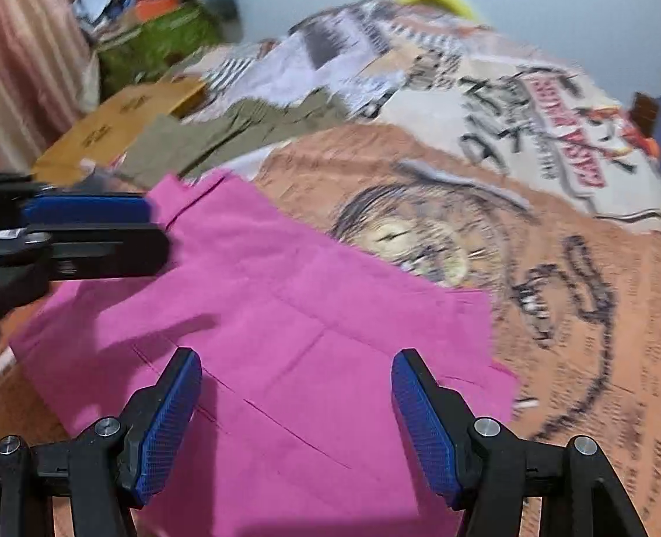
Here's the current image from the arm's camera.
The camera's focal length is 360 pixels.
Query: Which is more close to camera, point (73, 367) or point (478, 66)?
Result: point (73, 367)
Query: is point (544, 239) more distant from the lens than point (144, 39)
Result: nope
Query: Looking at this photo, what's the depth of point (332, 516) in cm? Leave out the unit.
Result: 10.3
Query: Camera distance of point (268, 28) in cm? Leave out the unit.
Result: 139.3
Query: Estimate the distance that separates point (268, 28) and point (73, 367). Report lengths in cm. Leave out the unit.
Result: 172.1
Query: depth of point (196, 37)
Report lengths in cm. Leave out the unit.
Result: 131.8
